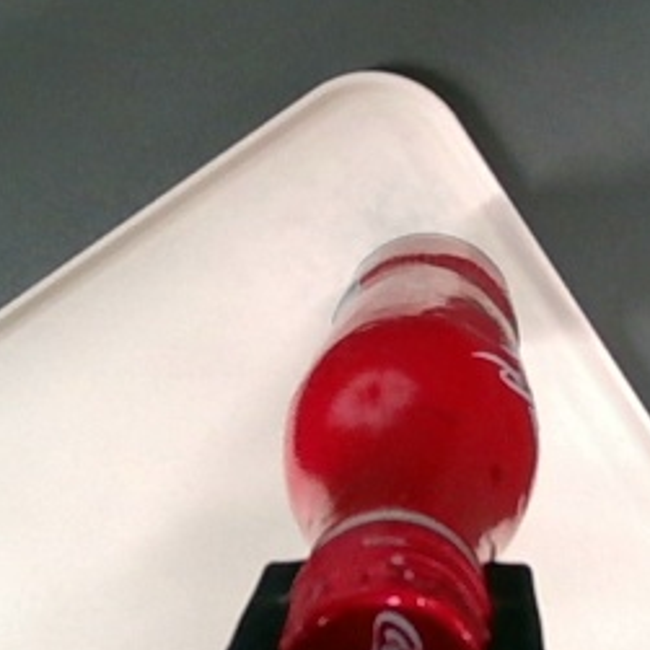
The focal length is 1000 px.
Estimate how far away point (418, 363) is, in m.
0.180
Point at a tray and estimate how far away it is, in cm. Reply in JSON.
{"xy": [47, 521], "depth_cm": 38.1}
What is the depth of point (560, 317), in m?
0.350
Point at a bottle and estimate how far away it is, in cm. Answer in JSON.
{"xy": [410, 431], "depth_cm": 16.8}
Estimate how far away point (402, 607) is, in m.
0.120
